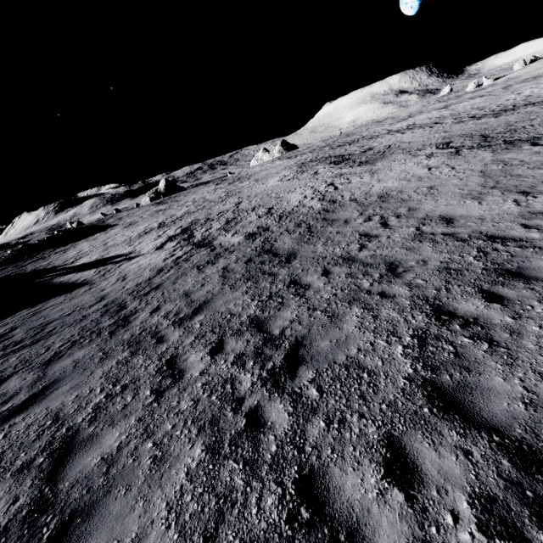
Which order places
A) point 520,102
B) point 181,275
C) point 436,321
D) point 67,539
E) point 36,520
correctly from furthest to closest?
point 520,102, point 181,275, point 436,321, point 36,520, point 67,539

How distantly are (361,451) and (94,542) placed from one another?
10.5ft

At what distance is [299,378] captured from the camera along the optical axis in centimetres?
466

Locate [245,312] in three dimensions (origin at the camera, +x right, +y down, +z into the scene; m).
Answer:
(-0.71, 1.12, 7.42)

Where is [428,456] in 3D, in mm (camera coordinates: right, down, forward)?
(1772, 2099, 3074)

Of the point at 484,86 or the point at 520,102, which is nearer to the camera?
the point at 520,102

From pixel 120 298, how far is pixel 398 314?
35.1 feet

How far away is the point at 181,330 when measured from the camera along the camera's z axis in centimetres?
740

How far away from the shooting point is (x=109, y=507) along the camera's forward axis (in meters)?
3.36

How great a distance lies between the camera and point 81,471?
3.95 metres

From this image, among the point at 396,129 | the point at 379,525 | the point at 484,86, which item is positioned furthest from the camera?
the point at 484,86

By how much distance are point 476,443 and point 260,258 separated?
9.27 meters

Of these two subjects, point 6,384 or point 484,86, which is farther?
point 484,86

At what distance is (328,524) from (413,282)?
5402mm

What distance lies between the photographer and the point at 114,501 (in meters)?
3.42

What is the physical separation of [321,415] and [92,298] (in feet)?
40.7

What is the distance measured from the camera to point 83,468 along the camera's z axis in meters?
3.98

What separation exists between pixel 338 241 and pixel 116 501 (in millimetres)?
9695

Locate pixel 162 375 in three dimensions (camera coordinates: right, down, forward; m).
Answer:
(-2.29, 2.19, 5.71)

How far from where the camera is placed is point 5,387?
6.68 metres

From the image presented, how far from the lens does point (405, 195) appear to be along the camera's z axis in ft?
45.3

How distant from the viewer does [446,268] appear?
693 centimetres

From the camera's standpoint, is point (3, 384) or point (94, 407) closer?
point (94, 407)
